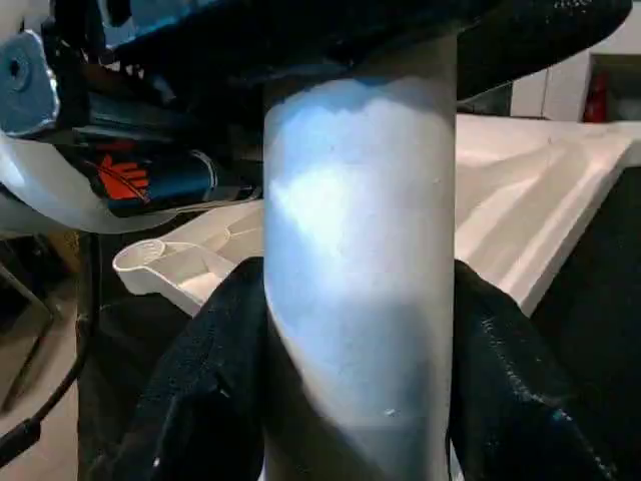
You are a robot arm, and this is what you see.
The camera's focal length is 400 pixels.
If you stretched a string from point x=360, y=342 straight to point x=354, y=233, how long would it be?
0.022 m
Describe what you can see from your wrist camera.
A thick white cylinder stands upright between black gripper fingers in the middle of the view. Behind it is a large white ribbed piece on a dark surface, and at the left there is dark equipment with a red hand symbol and a black cable.
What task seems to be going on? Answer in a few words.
Handling a white cylindrical part, possibly for assembly
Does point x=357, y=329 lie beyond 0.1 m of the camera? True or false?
false
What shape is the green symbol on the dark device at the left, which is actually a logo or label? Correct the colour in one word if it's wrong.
Red
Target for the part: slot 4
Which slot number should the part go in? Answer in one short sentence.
The part should go in slot 4.
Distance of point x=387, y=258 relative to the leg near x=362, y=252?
0.005 m
